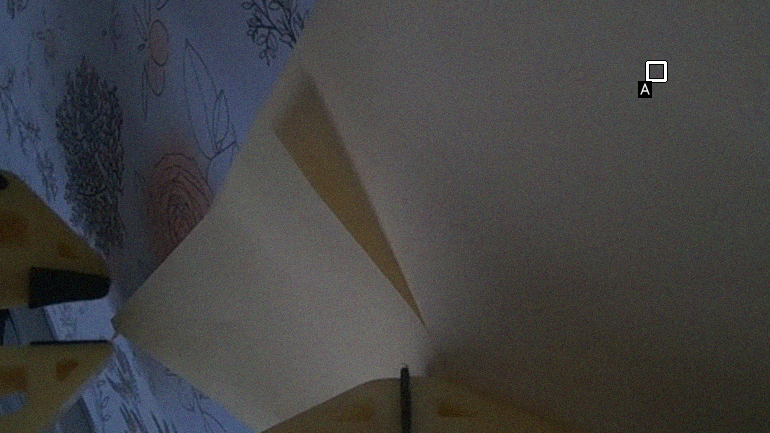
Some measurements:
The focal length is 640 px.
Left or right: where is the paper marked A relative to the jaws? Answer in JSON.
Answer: {"value": "right"}
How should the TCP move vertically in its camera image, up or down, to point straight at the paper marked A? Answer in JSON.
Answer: {"value": "up"}
